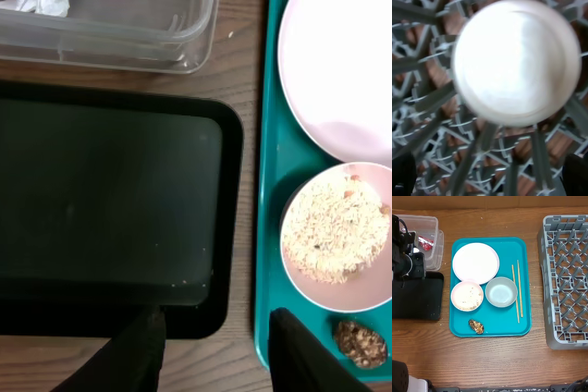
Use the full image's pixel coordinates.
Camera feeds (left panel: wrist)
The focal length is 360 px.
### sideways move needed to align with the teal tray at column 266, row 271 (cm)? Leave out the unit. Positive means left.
-4.3

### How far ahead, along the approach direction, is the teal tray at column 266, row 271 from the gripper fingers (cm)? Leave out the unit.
18.3

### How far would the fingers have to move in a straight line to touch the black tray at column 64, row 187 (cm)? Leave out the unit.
23.4

